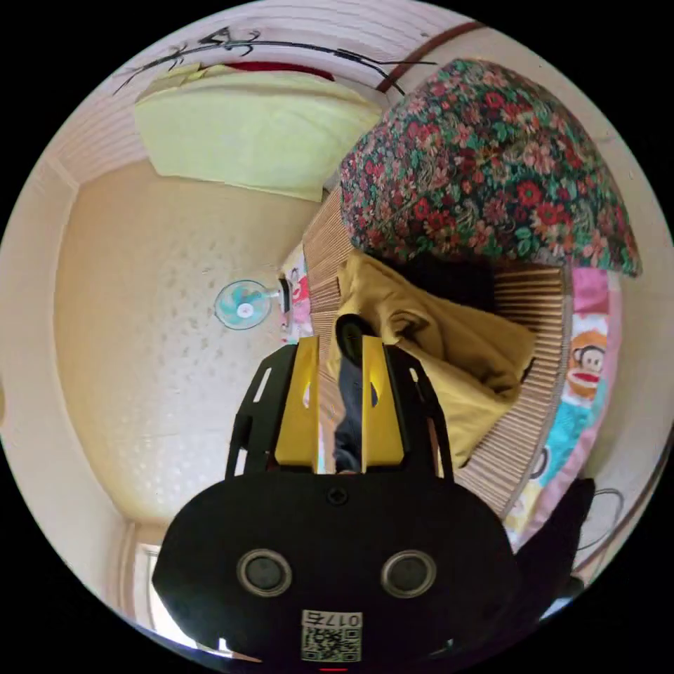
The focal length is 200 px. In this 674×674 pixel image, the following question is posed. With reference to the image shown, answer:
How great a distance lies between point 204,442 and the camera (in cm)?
116.9

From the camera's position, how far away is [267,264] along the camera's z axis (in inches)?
43.09

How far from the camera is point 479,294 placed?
0.595ft

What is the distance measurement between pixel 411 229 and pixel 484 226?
10.0 cm

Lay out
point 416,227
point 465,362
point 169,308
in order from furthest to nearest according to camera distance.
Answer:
point 169,308
point 416,227
point 465,362

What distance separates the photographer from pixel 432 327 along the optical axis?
0.164 metres

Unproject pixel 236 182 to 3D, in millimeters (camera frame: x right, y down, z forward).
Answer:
(-542, -888, 774)

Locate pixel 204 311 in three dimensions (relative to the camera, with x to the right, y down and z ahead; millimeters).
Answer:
(-809, -206, 1044)

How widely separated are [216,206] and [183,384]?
44.26 inches

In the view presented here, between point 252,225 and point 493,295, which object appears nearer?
point 493,295

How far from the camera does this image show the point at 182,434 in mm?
1090

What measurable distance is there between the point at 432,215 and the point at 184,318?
1323 mm

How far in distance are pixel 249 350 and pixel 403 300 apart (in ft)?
4.029

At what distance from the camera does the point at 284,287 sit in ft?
3.249

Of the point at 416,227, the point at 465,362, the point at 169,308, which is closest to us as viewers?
the point at 465,362

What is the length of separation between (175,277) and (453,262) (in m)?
1.319

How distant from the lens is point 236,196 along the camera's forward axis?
860 millimetres

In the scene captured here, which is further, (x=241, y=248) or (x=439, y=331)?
(x=241, y=248)

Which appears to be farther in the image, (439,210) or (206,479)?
(206,479)

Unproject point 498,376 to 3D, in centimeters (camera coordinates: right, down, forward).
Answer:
(13.8, 2.7, 13.2)

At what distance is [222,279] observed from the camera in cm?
101.7

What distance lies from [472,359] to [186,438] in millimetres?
1693

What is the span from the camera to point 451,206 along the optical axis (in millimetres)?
161
